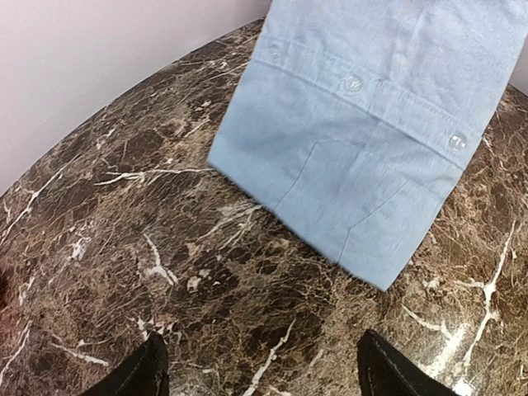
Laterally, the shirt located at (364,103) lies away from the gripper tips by 0.08 m right.
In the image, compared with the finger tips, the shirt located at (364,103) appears higher.
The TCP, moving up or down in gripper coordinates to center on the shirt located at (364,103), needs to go 0.07 m up.
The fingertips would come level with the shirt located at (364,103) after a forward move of 0.15 m.
